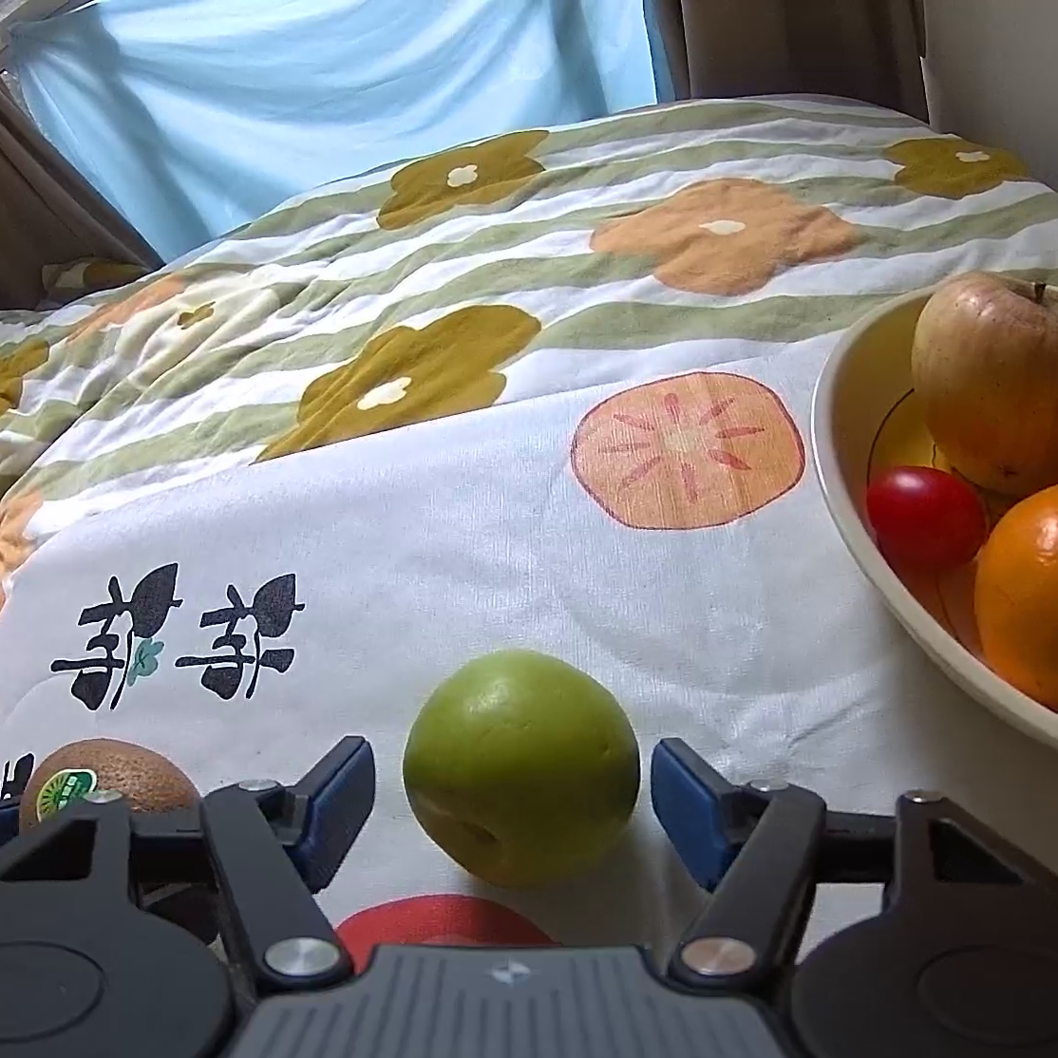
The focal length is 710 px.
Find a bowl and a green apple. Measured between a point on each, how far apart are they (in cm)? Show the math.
Bowl: pixel (869, 426), depth: about 20.4 cm
Green apple: pixel (521, 761), depth: about 12.0 cm
Gap across the image: about 14.1 cm
Depth gap = 20.4 - 12.0 = 8.4 cm
Distance = sqrt(gap across the image^2 + depth gap^2) = sqrt(14.1^2 + 8.4^2) = 16.4 cm
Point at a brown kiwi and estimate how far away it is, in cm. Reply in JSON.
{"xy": [146, 778], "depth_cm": 15.4}
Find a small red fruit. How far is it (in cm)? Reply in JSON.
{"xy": [927, 516], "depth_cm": 16.5}
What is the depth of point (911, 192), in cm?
66.4
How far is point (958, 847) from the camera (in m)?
0.074
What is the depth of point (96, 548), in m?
0.309
